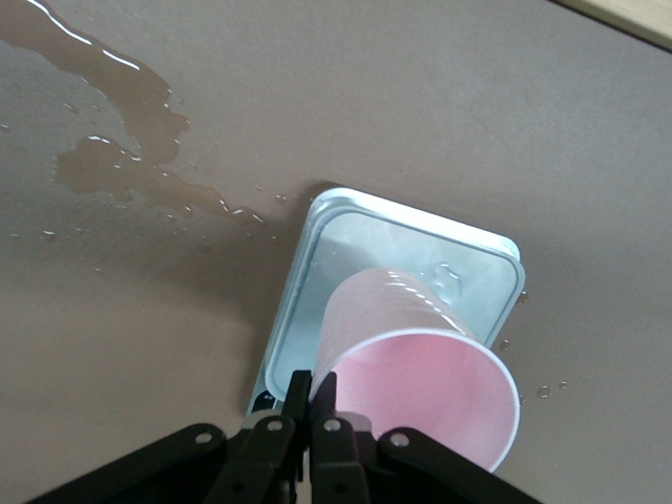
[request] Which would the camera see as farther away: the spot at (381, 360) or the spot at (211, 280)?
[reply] The spot at (211, 280)
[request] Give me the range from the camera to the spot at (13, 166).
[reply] About 0.242 meters
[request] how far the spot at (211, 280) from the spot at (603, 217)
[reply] About 0.280 meters
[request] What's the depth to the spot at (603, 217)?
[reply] About 0.288 meters
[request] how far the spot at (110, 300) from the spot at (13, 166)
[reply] About 0.100 meters
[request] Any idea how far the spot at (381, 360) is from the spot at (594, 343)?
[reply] About 0.214 meters
